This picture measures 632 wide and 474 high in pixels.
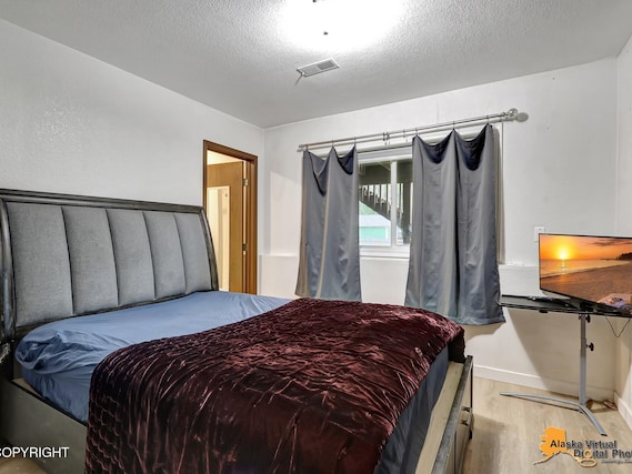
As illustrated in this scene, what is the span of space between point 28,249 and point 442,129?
330cm

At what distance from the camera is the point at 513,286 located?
291cm

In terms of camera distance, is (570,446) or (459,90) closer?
(570,446)

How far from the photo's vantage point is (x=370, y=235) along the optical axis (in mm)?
3713

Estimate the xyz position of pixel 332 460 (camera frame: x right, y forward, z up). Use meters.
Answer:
(0.04, 0.85, -0.55)

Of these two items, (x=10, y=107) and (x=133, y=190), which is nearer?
(x=10, y=107)

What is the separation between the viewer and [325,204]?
3.71 meters

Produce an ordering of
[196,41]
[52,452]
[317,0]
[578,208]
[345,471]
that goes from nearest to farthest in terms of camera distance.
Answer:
[345,471] → [52,452] → [317,0] → [196,41] → [578,208]

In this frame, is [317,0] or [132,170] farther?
[132,170]

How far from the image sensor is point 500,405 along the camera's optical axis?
100 inches

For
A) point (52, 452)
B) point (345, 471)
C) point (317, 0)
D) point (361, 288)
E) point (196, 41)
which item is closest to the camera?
point (345, 471)

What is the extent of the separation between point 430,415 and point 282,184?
3.11 metres

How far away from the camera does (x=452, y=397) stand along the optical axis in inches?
68.0

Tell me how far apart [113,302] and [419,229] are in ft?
8.54

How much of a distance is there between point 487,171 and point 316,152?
1783 mm

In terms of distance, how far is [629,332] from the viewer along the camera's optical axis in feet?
7.82

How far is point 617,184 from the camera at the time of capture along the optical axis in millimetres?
2610

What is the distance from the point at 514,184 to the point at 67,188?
136 inches

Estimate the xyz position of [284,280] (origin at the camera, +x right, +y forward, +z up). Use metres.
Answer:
(-0.38, 4.09, -0.52)

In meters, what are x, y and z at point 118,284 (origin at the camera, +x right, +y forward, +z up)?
(-1.45, 2.45, -0.35)

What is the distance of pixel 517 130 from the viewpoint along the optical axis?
2.92m

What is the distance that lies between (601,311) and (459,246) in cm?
105

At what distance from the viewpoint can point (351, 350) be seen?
140 cm
